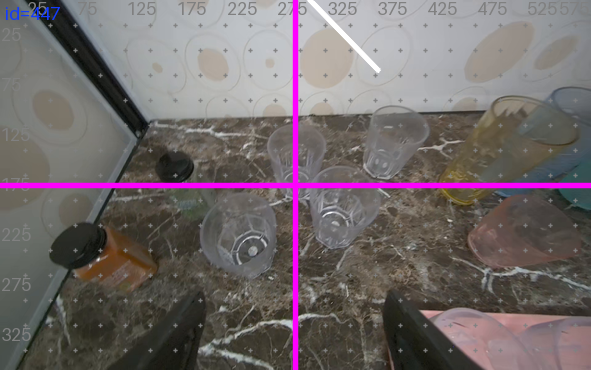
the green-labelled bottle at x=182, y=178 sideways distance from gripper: 14cm left
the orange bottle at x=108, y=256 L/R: left
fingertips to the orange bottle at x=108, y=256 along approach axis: 11cm
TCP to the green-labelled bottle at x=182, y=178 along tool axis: 18cm
